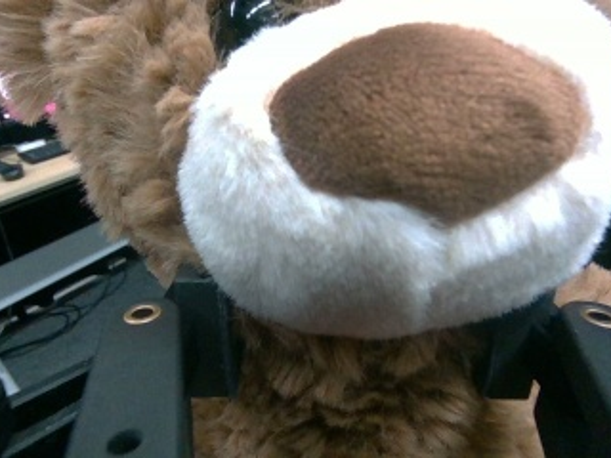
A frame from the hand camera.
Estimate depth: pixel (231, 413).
It's roughly 8.8 centimetres from the lens.
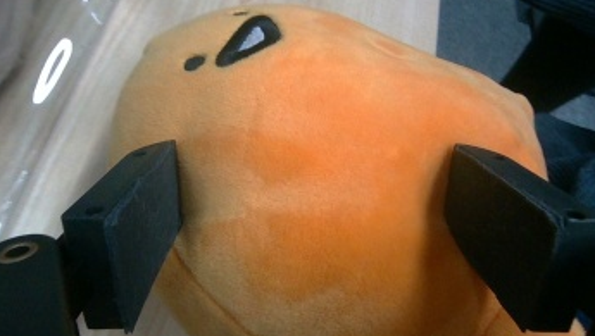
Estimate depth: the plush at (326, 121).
It's roughly 9.5 centimetres from the lens.
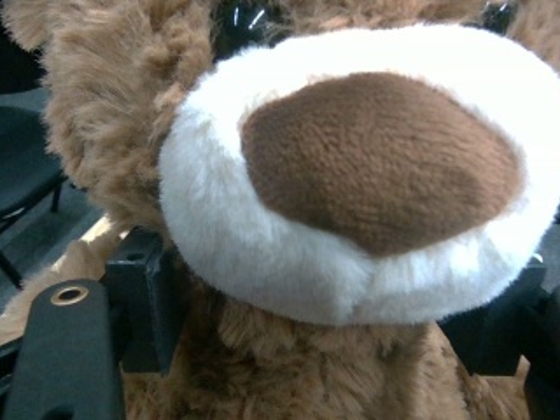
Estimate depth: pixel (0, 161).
It's roughly 85.6 centimetres from the lens.
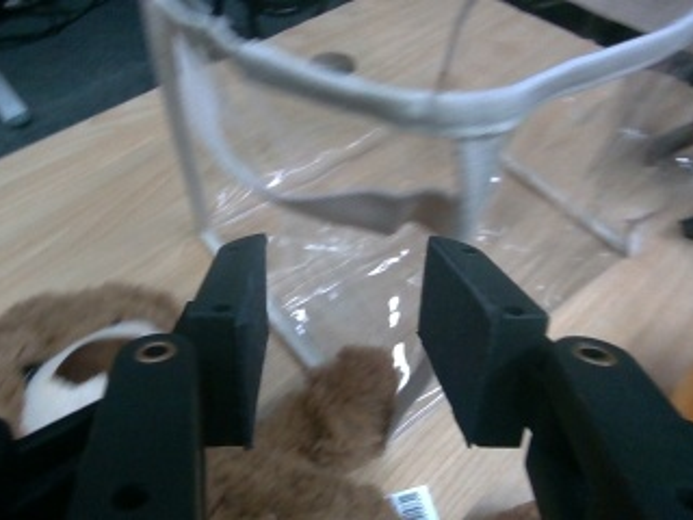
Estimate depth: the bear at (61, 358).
It's roughly 16.3 centimetres from the lens.
